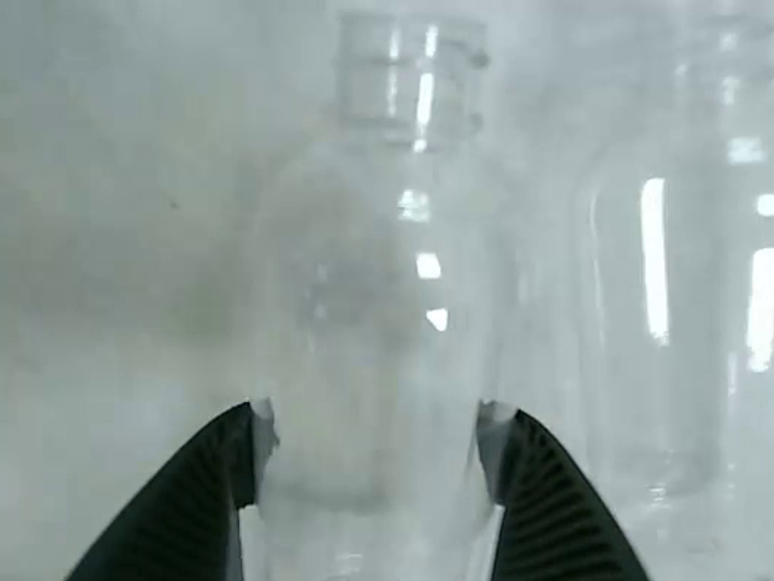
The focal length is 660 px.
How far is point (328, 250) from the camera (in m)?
0.131
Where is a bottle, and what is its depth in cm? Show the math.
Pixel: (359, 346)
Edges: (257, 359), (497, 359)
Size in pixels = 497 - 257 = 240 px
Real size ≈ 5.0 cm
Depth = focal length * real size / size in pixels = 660 * 5.0 / 240 = 13.8 cm
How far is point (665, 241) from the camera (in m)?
0.131
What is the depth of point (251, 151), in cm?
12.2
